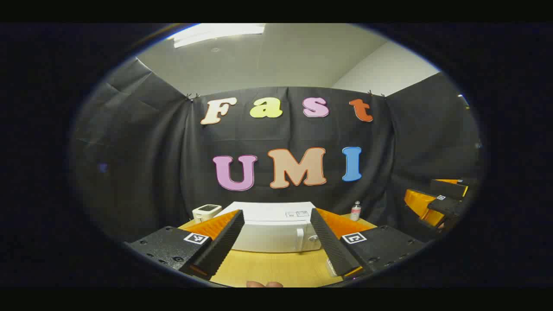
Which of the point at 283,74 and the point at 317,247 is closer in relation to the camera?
the point at 317,247

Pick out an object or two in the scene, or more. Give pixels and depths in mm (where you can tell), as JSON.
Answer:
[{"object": "white microwave oven", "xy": [272, 229], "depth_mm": 409}, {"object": "wooden table", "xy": [276, 268]}]

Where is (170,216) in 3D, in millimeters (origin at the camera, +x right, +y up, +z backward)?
(-758, -474, -683)

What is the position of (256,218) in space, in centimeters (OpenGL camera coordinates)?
(-7.2, -25.4, -45.9)

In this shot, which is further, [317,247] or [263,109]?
[263,109]

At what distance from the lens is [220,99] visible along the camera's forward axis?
3.043 feet

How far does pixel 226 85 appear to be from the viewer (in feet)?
5.078

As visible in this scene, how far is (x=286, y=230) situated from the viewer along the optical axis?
408 millimetres

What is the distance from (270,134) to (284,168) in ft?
0.875

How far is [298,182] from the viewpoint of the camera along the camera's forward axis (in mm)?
831

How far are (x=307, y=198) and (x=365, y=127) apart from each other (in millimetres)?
699

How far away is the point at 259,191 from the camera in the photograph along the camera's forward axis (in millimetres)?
845

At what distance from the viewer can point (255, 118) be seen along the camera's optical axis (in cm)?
89.5

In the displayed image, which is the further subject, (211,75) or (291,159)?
(211,75)

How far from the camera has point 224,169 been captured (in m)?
0.873

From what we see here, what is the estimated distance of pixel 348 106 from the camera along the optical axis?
85.1 cm

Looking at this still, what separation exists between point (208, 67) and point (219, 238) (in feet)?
7.081

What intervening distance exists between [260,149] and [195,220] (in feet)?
2.086
